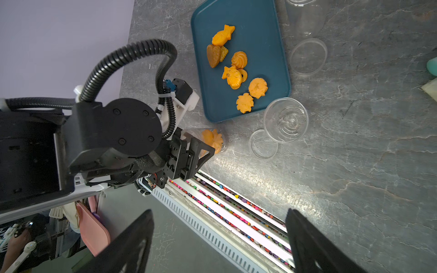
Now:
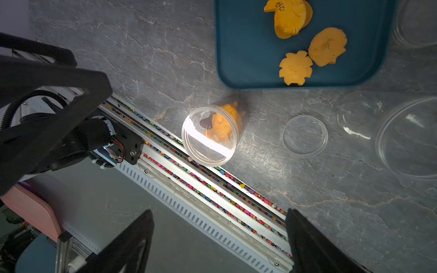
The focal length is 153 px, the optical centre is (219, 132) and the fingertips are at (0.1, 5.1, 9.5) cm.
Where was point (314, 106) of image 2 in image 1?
[265, 123]
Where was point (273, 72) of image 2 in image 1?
[234, 107]
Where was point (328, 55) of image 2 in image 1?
[259, 92]
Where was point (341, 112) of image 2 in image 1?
[283, 123]
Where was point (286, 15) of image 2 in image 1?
[231, 78]
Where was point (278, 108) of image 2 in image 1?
[244, 129]
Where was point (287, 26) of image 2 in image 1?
[233, 83]
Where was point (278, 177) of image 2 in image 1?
[256, 181]
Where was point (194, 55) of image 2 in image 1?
[193, 108]
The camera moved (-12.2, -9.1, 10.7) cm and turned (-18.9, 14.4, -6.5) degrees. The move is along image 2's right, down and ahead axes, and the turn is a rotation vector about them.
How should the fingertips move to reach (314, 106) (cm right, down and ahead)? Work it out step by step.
Match in image 1: (265, 123)
Lens distortion: small
Without the rotation = (265, 123) rotated by (18.9, -14.4, 6.5) degrees = (230, 74)
Shift in x = 230 - 314 = -84 px
Pixels from centre = 230 - 219 = 11 px
Depth = (focal length · move right - pixels from centre · move ahead) / shift = (153 · (-12.2) - 11 · 10.7) / (-84) = (-1866.6 - 117.7) / (-84) = -1984.3 / (-84) = 23.6 cm
Right of the camera ≈ 14.6 cm
Down from the camera ≈ -3.8 cm
From the fingertips = (right, down, depth) - fingertips = (14.6, -3.8, 23.6) - (0.1, 5.1, 9.5) = (14.5, -8.9, 14.1) cm
Between the fingers? no
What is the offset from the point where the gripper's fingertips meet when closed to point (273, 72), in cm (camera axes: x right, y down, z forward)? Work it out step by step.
Match in image 1: (234, 107)
Lens distortion: small
Without the rotation = (234, 107) rotated by (18.9, -14.4, 6.5) degrees = (201, 49)
Shift in x = 201 - 273 = -72 px
Pixels from centre = 201 - 219 = -18 px
Depth = (focal length · move right - pixels from centre · move ahead) / shift = (153 · (-12.2) - (-18) · 10.7) / (-72) = (-1866.6 - (-192.6)) / (-72) = -1674 / (-72) = 23.2 cm
Right of the camera ≈ 8.2 cm
Down from the camera ≈ -8.6 cm
From the fingertips = (right, down, depth) - fingertips = (8.2, -8.6, 23.2) - (0.1, 5.1, 9.5) = (8.1, -13.7, 13.7) cm
Between the fingers? no
